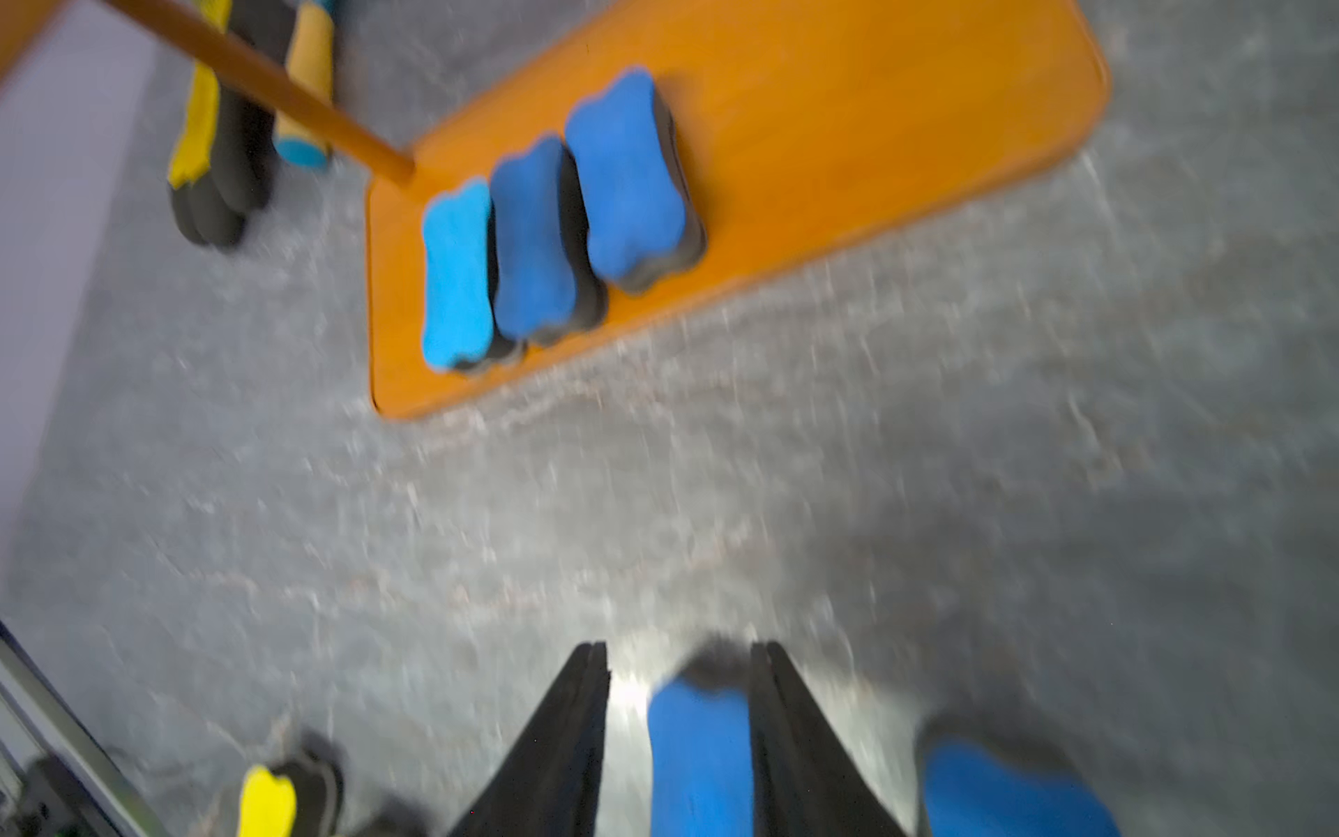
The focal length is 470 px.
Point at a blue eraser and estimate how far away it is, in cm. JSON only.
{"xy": [648, 236], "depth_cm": 15.3}
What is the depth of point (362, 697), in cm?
21.4
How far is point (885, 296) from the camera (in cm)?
14.9
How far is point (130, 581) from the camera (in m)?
0.314
